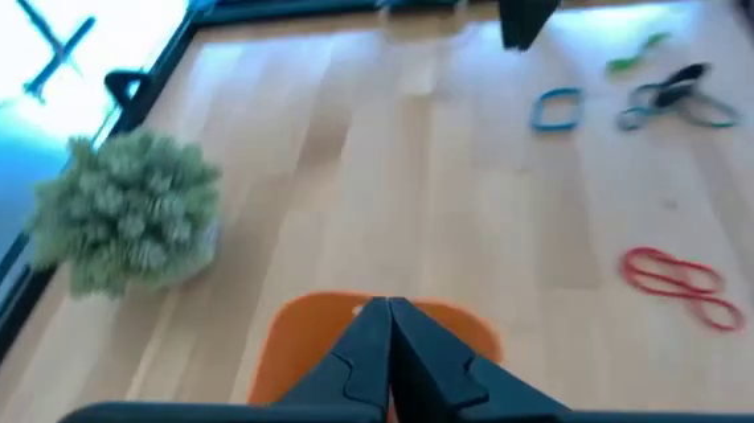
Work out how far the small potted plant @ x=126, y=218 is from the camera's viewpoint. About 12.3in from the camera.
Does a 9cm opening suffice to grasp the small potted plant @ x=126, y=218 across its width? No
